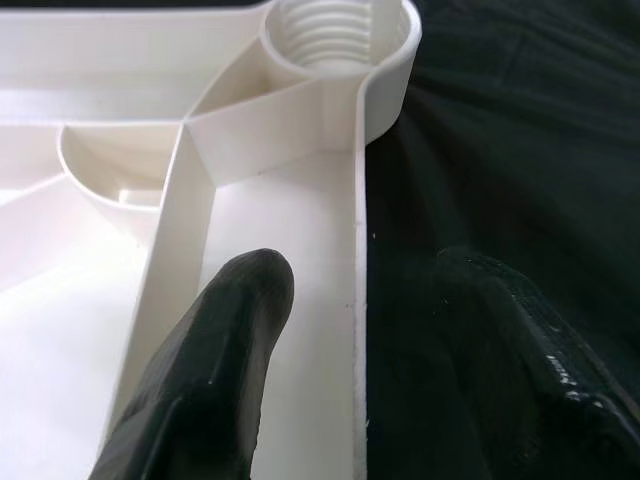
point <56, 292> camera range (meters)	0.15
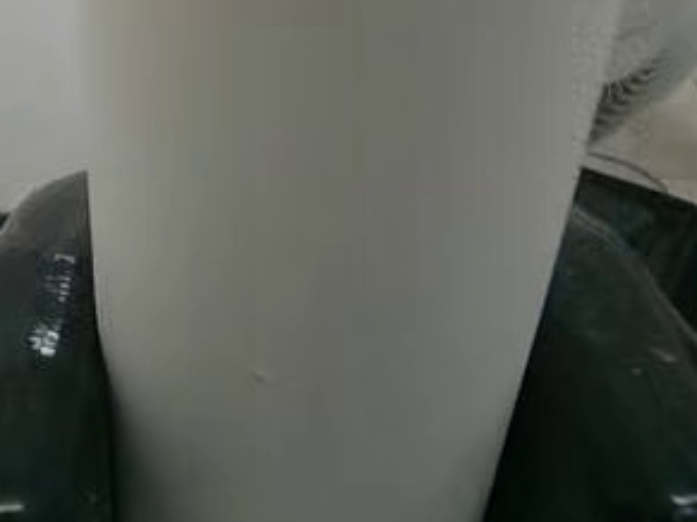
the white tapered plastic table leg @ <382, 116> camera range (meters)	0.05
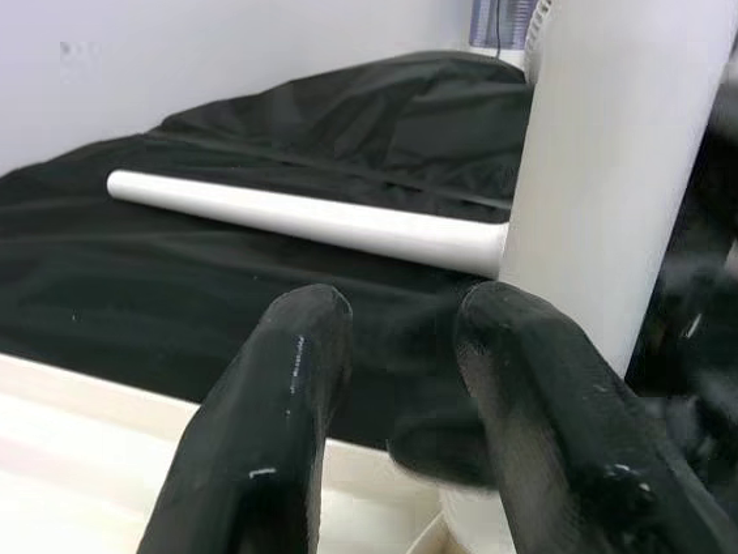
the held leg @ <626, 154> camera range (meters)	0.12
